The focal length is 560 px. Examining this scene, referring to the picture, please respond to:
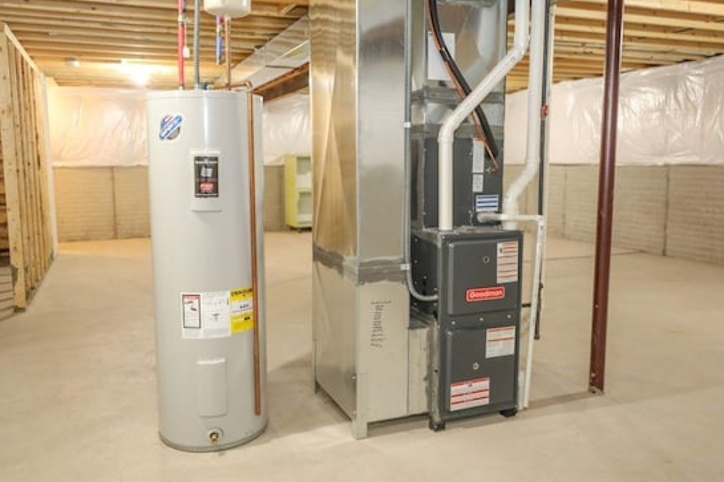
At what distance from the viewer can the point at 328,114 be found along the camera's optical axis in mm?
2519

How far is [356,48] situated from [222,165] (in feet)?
2.30

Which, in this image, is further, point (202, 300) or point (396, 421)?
point (396, 421)

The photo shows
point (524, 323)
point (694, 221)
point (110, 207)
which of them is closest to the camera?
point (524, 323)

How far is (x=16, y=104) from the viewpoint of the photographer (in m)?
4.45

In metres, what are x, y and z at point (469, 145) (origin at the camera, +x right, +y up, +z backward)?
(0.48, 0.43, -2.53)

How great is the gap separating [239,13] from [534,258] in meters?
1.67

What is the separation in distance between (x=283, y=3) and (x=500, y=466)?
3.37m

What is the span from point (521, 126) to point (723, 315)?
17.4 ft

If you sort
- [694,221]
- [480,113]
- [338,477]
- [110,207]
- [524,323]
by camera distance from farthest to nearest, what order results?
[110,207] → [694,221] → [524,323] → [480,113] → [338,477]

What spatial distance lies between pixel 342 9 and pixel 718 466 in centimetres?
233

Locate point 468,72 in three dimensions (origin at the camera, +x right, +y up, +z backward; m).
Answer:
(0.47, 0.75, -2.52)

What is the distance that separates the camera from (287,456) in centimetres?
225

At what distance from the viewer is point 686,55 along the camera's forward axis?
6.08 meters

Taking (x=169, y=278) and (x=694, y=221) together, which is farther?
(x=694, y=221)

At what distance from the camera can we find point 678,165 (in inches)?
258

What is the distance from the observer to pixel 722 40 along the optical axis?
5.36 metres

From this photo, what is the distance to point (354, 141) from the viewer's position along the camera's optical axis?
89.9 inches

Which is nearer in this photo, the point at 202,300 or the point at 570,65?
the point at 202,300

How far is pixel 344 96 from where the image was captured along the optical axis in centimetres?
234

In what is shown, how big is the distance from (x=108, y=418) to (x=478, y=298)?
69.4 inches

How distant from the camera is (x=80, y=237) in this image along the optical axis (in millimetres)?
8424

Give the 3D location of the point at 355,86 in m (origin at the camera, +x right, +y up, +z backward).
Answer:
(-0.03, 0.62, -2.24)
